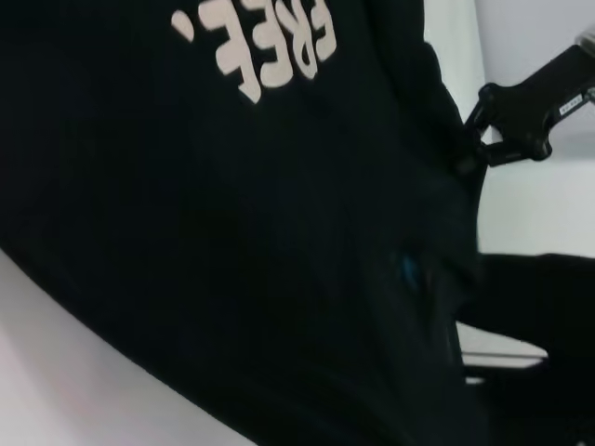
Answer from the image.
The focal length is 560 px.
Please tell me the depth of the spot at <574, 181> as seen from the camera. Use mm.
802 millimetres
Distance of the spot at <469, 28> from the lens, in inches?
30.6 inches
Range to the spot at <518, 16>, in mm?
802 millimetres
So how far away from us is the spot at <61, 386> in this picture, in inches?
7.4 inches
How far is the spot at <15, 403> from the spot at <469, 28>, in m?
0.759 metres
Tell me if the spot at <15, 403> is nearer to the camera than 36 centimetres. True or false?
true
